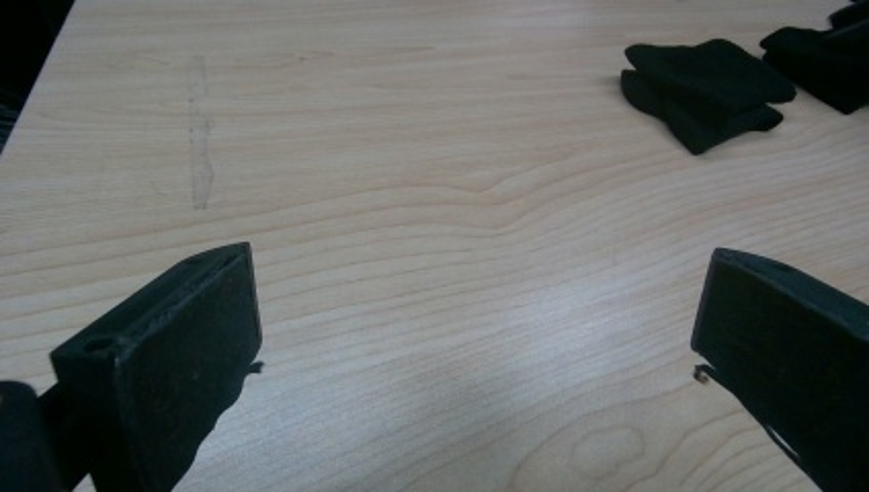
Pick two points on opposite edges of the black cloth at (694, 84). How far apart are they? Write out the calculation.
Real size ≈ 9.1 cm
Opposite edges: (639, 45), (759, 130)
Apparent size = sqrt((759 - 639)^2 + (130 - 45)^2) = 147 px
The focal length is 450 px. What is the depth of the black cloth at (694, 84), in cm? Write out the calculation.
Depth = focal length * real size / apparent size = 450 * 9.1 / 147 = 27.9 cm
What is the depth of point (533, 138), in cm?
24.7
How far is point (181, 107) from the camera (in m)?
0.237
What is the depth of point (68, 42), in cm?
28.0
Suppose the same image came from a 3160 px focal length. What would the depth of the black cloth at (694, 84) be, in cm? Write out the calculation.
Depth = focal length * real size / apparent size = 3160 * 9.1 / 147 = 195.6 cm
